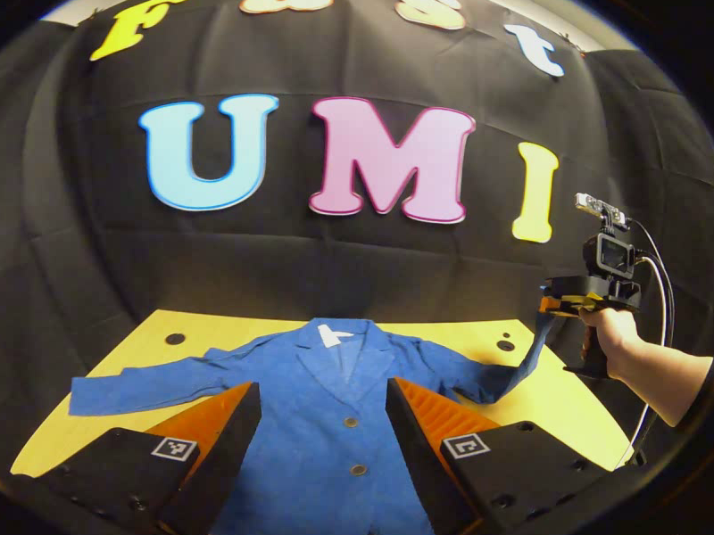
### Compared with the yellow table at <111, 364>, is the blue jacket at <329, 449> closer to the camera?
yes

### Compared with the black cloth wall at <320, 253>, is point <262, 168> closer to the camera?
yes

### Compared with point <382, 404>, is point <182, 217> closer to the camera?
no

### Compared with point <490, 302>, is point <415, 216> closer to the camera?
yes

